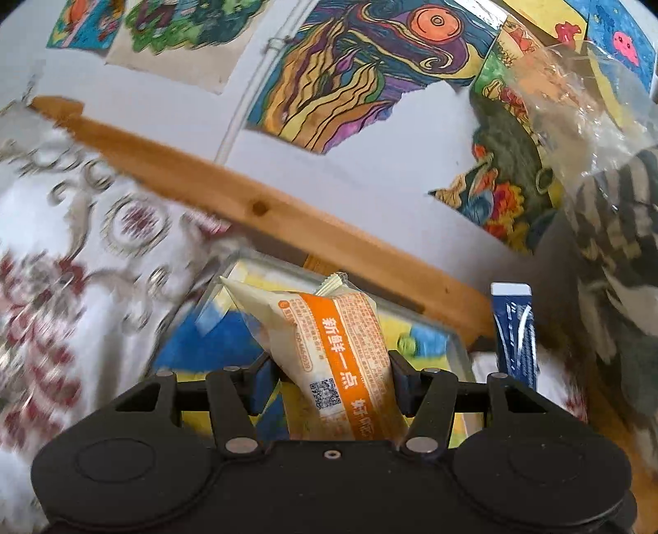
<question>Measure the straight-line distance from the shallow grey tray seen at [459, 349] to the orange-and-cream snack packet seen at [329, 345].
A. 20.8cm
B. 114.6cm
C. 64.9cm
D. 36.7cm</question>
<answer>D.</answer>
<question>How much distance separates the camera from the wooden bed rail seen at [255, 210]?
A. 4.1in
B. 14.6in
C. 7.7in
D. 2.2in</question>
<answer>B.</answer>
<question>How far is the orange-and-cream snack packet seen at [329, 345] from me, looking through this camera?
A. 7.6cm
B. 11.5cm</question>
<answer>B.</answer>
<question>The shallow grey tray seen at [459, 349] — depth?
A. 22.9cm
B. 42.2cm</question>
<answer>B.</answer>
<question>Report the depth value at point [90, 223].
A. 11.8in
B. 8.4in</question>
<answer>B.</answer>
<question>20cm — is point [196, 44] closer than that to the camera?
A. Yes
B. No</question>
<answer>B.</answer>
